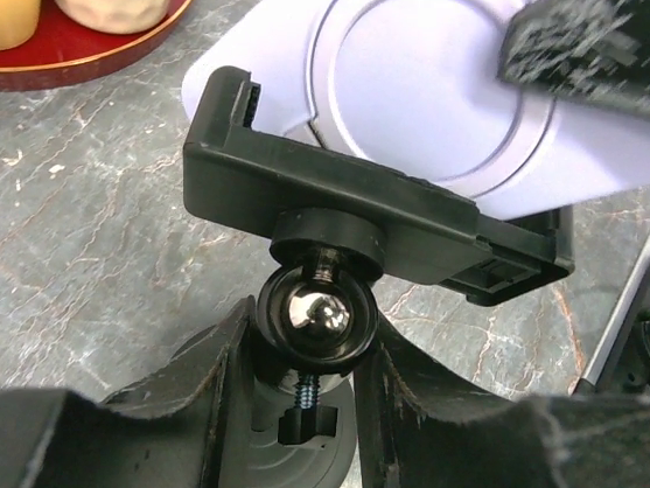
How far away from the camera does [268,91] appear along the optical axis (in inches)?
4.40

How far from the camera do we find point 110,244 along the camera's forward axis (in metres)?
0.269

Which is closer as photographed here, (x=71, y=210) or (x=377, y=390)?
(x=377, y=390)

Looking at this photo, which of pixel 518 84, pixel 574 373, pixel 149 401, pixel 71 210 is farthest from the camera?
pixel 574 373

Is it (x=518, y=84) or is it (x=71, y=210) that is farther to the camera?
(x=71, y=210)

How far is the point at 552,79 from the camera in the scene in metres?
0.086

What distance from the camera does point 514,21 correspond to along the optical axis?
0.284ft

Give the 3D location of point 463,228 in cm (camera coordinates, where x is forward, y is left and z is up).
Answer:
(10.0, -3.0, 0.3)

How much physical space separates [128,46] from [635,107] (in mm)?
309

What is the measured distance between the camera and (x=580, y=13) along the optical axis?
0.079 meters

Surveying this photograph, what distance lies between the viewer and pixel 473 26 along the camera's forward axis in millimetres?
93

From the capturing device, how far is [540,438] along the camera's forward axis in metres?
0.033

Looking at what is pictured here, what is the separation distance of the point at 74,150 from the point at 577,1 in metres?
0.292

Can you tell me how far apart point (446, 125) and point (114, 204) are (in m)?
0.235

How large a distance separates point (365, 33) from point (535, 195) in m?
0.054

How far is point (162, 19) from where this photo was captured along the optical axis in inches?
13.75

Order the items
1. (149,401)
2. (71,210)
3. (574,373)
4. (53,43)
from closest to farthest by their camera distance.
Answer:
(149,401), (71,210), (53,43), (574,373)

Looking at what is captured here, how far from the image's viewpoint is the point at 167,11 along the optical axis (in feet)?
1.149

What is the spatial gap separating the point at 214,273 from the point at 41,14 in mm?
227

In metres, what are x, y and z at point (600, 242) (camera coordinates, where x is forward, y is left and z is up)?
(0.409, -0.244, 0.001)

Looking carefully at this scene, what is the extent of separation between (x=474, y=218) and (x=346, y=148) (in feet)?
0.114

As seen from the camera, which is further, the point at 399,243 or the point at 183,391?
the point at 399,243

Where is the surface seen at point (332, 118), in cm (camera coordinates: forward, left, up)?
(11.0, -0.2, 3.0)
